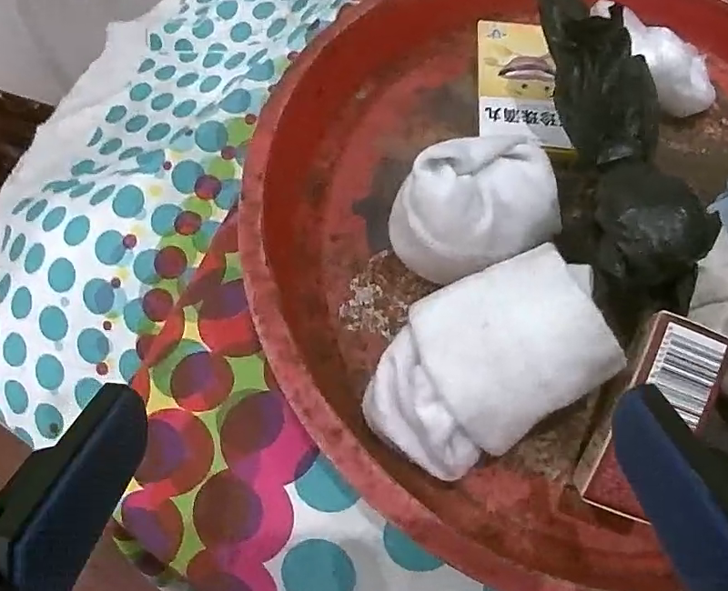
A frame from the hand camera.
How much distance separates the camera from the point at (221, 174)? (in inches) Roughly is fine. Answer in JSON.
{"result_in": 15}
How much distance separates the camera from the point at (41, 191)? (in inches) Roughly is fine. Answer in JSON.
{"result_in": 17}
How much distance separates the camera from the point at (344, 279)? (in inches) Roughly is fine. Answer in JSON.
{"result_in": 9}
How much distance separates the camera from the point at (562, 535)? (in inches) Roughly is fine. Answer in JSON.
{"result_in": 7}
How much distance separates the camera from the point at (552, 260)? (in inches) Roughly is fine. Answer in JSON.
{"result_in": 6}
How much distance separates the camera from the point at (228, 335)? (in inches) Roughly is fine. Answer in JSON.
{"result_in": 8}
